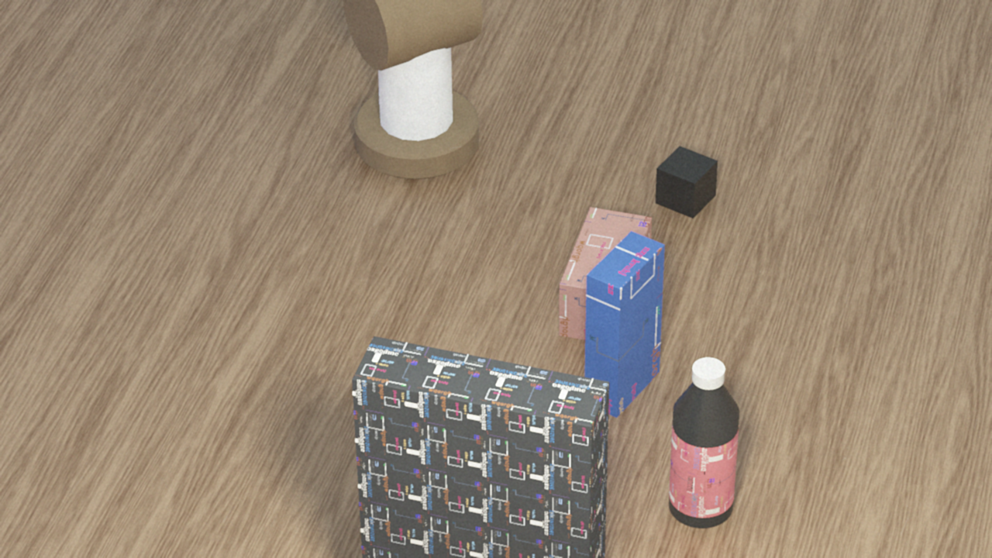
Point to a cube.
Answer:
(686,181)

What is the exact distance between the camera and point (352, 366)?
2753 mm

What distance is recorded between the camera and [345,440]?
2.668m

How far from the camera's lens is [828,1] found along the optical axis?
3.255 meters

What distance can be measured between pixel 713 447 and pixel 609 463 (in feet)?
0.553

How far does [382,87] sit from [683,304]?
1.411 ft

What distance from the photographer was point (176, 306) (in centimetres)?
282.8

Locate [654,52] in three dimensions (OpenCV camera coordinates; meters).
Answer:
(0.189, -0.270, 3.176)

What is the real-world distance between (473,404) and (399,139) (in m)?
0.791

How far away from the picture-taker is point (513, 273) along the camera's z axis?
2864 millimetres

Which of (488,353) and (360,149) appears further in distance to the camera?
(360,149)

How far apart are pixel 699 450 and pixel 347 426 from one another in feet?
1.265

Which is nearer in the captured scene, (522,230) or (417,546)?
(417,546)

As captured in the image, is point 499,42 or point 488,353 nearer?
point 488,353

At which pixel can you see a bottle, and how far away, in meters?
(704, 449), 2.502 meters

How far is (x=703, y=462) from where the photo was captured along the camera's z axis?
251.3 centimetres

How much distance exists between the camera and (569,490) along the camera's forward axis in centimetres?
228.2

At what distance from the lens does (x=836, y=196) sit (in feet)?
9.718

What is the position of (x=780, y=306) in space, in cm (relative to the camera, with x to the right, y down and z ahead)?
(30.1, 2.9, 282.0)
